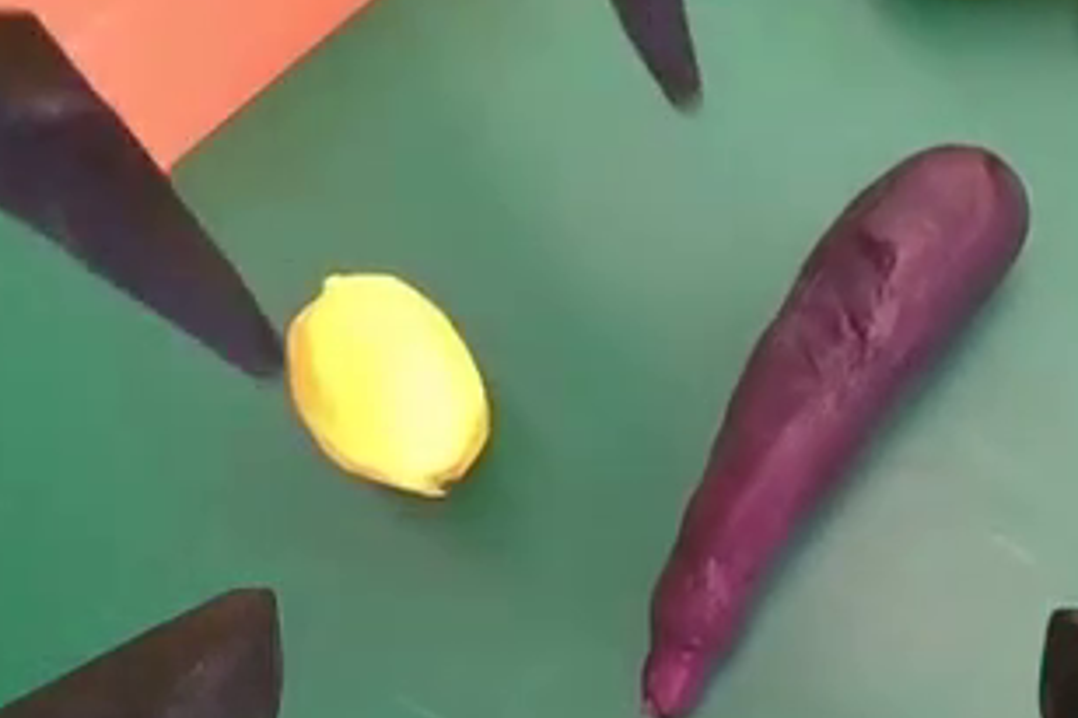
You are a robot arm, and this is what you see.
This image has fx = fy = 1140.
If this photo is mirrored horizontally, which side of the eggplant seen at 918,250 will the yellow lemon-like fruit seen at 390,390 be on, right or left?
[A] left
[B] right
B

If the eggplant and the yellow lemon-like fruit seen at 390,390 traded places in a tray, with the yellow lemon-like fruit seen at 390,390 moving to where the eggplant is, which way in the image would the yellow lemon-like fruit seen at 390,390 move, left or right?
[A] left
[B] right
B

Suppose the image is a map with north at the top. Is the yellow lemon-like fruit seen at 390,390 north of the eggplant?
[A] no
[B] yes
A

